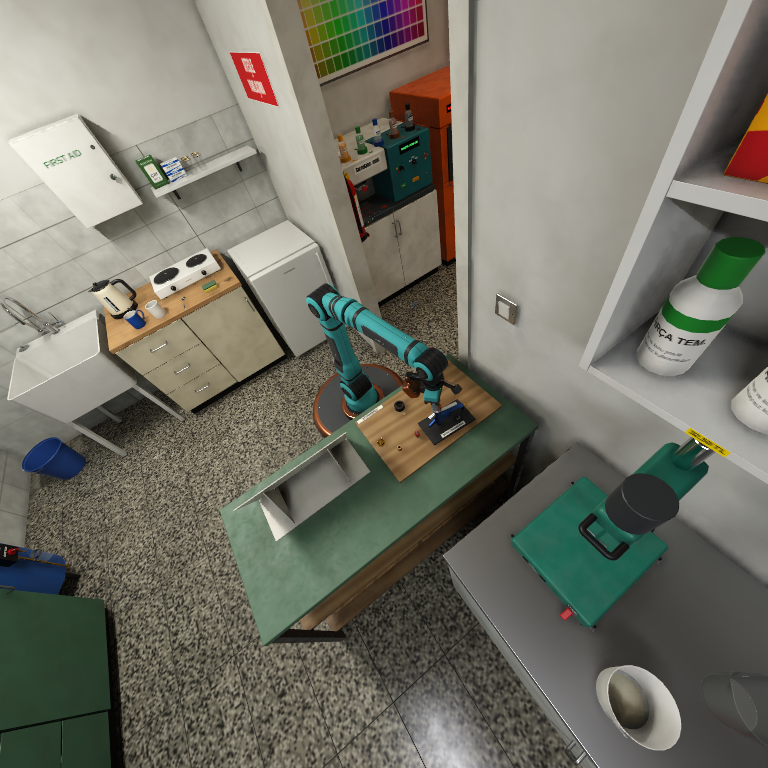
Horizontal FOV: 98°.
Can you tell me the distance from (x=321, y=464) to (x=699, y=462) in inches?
44.88

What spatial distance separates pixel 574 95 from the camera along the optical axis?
2.010ft

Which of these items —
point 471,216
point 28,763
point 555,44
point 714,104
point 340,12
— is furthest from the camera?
point 340,12

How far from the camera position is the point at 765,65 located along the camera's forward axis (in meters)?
0.332

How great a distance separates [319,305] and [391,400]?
508 mm

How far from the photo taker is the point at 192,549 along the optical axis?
2.113 m

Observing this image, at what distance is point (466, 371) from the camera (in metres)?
1.507

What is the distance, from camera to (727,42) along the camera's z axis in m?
0.285

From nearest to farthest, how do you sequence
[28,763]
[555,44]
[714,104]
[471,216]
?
1. [714,104]
2. [555,44]
3. [471,216]
4. [28,763]

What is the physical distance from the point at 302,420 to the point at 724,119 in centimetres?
247.2

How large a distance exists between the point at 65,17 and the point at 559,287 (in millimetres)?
2707

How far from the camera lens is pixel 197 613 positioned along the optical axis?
1885 mm

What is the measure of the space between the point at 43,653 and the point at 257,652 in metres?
0.920

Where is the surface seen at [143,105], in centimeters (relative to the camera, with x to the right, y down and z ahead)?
(-143.3, -166.0, 199.0)

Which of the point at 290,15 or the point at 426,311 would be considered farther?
the point at 426,311

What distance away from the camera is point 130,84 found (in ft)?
6.278

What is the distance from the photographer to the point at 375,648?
1.633m

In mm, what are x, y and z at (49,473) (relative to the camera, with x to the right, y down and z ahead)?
(-2526, 676, 2521)

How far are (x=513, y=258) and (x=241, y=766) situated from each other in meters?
2.343

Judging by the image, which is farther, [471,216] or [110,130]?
[110,130]

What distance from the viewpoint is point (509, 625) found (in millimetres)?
916

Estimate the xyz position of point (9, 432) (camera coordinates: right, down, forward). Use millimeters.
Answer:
(-2941, 381, 2622)
